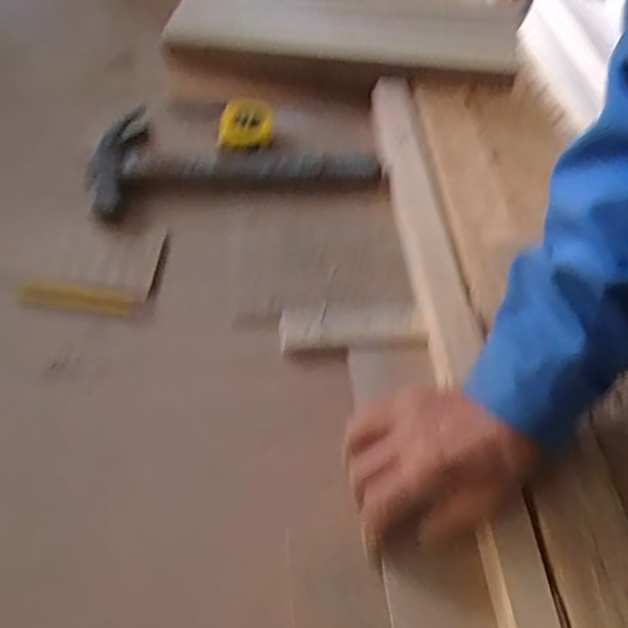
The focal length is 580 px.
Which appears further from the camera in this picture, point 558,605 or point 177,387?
point 177,387

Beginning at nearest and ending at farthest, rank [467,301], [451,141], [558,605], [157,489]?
[558,605] → [157,489] → [467,301] → [451,141]

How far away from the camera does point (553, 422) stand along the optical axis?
1.275 feet

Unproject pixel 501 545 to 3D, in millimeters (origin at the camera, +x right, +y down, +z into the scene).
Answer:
(128, 159, 396)

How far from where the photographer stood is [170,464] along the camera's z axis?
0.455 m

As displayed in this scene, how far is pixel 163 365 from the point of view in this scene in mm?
492

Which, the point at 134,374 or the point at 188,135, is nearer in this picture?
the point at 134,374

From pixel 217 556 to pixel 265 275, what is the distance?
246 millimetres

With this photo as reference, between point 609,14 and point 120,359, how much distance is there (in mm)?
1400

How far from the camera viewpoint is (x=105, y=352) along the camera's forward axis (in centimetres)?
48.5

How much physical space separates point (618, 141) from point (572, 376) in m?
0.155

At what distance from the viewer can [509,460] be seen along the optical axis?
1.280ft

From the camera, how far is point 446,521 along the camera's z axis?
39.7 cm

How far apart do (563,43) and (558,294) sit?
107.5 cm

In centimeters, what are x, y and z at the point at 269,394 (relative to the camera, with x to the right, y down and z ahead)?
(-3.7, 6.8, 48.8)

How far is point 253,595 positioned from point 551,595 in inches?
8.03

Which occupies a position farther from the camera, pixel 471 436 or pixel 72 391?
pixel 72 391

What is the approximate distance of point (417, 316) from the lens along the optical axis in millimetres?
517

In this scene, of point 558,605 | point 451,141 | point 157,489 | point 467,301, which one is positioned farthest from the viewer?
point 451,141

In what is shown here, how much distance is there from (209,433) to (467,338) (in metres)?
0.231

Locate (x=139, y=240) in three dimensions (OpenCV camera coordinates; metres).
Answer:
(-0.157, -0.066, 0.520)

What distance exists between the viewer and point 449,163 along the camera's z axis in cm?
58.7

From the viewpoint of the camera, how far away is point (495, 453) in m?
0.389
